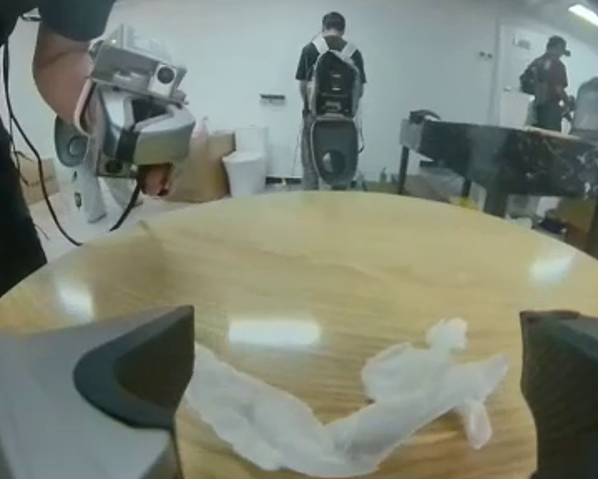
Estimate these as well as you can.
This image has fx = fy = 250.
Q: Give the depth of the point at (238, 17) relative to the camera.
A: 2.294 meters
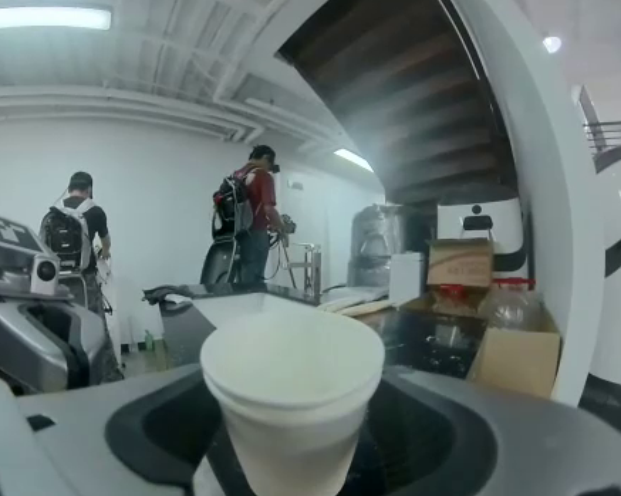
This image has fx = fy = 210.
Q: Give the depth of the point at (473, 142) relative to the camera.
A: 1.556 meters
